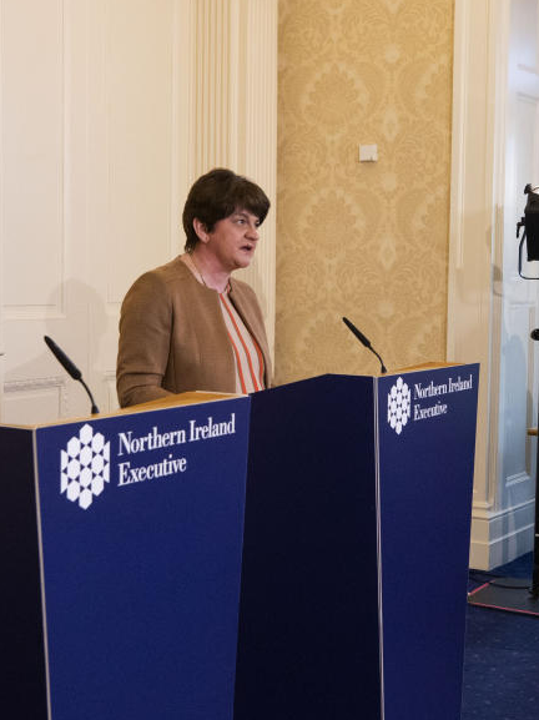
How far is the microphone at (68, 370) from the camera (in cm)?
181.6
